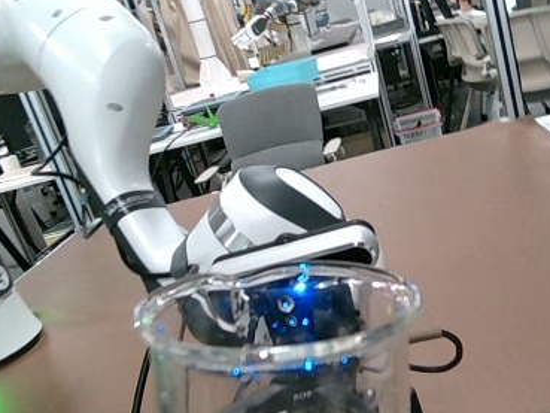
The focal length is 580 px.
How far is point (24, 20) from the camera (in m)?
0.542
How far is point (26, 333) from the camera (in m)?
0.899
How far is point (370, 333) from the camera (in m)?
0.096
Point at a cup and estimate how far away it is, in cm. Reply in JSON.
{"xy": [280, 364], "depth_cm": 9.1}
